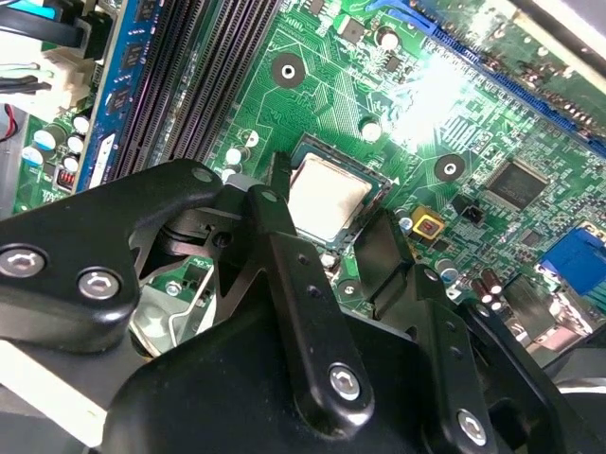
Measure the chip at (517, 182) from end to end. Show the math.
Physical span ≈ 1.8 cm
Edge pixels: (502, 204), (529, 167)
Span in the image = √((529 − 502)² + (204 − 167)²) = 46 px
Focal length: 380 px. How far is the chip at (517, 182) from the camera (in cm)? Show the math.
Distance from the camera = focal length × physical span ÷ span in the image = 380 × 1.8 ÷ 46 = 14.9 cm
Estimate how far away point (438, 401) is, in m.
0.07
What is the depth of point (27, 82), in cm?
11.2
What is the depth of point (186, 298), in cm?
19.2
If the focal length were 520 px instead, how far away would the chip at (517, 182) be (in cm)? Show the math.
Distance from the camera = focal length × physical span ÷ span in the image = 520 × 1.8 ÷ 46 = 20.3 cm
